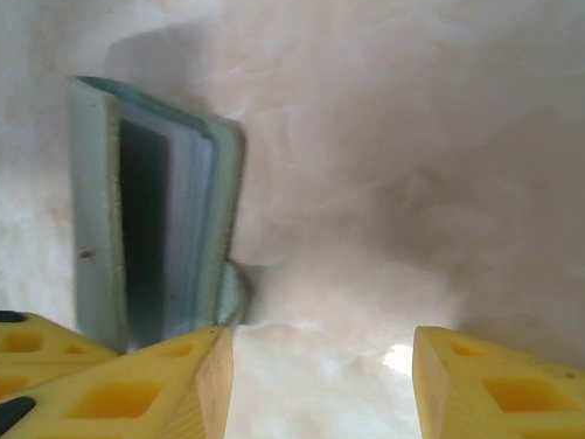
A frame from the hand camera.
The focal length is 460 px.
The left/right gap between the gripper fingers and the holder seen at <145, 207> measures 2 in left.
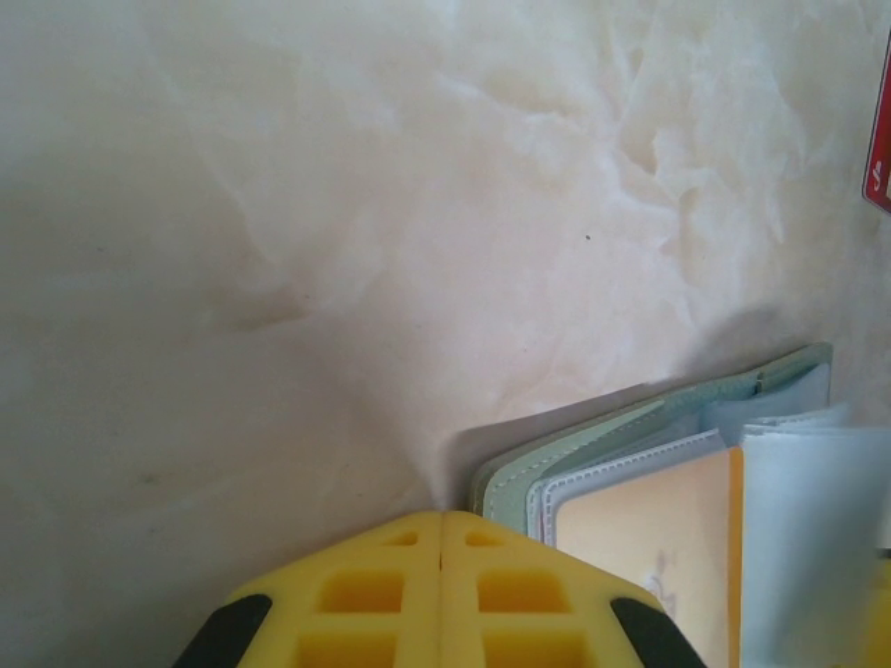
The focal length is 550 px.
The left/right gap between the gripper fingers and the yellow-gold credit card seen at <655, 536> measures 2 in right.
